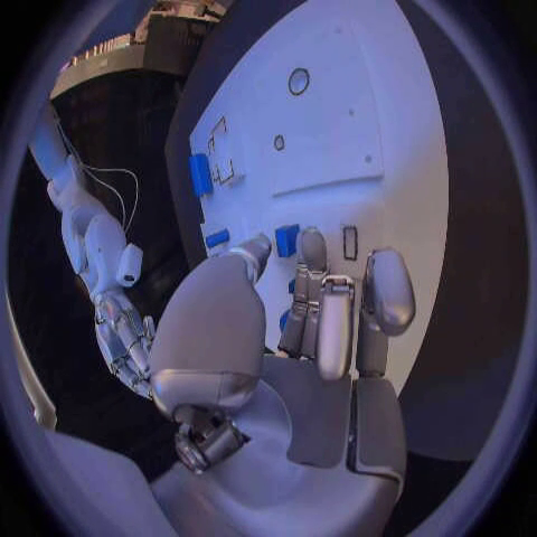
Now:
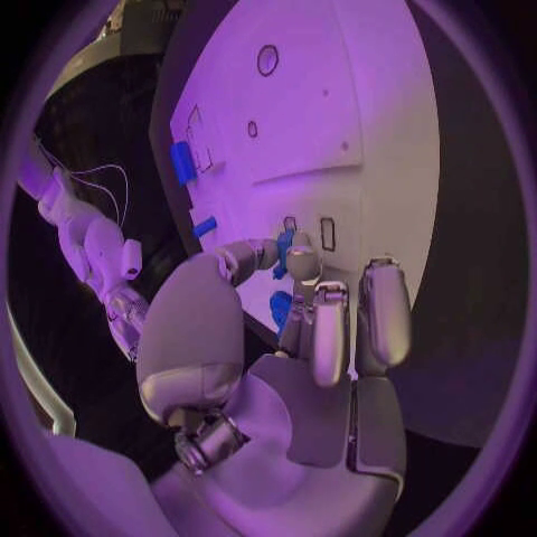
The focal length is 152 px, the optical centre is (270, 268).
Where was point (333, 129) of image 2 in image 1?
[357, 144]
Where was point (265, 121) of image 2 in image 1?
[293, 135]
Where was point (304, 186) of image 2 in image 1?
[328, 197]
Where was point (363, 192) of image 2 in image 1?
[382, 202]
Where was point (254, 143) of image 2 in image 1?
[280, 156]
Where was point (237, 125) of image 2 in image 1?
[263, 139]
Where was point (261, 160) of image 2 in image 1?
[285, 172]
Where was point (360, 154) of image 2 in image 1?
[381, 166]
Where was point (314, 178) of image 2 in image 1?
[338, 189]
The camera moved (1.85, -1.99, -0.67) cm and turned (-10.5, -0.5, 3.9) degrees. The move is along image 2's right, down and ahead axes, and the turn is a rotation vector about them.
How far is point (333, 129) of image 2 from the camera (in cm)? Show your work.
In image 1: (357, 144)
Lens distortion: too large to triangulate
Estimated depth ≈ 8.0 cm
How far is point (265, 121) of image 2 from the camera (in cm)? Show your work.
In image 1: (293, 135)
Lens distortion: too large to triangulate
Estimated depth ≈ 10.6 cm
